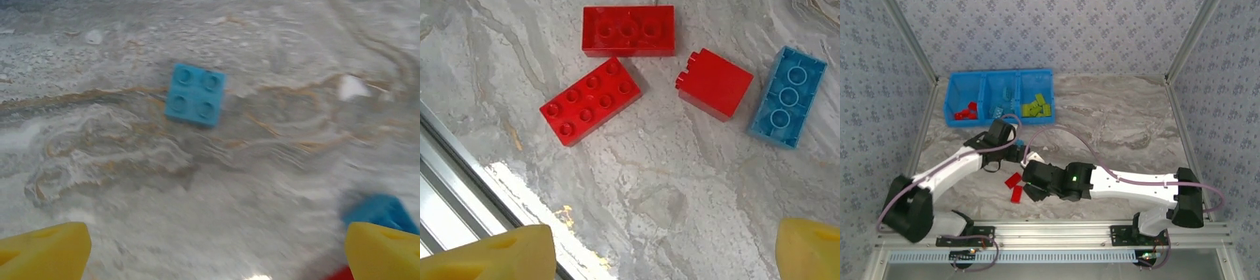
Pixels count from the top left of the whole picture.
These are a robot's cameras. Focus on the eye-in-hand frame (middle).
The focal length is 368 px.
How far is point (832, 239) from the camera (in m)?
0.08
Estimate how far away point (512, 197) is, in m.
0.26
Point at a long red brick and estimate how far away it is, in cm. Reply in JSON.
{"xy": [591, 100], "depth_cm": 24.9}
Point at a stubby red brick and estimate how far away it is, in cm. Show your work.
Position in the image: (715, 84)
Endpoints: (686, 68), (741, 100)
Size in pixels = √((741 − 686)² + (100 − 68)²) = 64 px
Physical size ≈ 4.1 cm
Depth = focal length × physical size ÷ size in pixels = 368 × 4.1 ÷ 64 = 23.6 cm
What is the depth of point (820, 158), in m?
0.26
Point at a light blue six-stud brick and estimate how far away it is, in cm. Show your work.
Position in the image: (789, 97)
Endpoints: (770, 141), (804, 53)
Size in pixels = √((804 − 770)² + (141 − 53)²) = 94 px
Physical size ≈ 6.5 cm
Depth = focal length × physical size ÷ size in pixels = 368 × 6.5 ÷ 94 = 25.4 cm
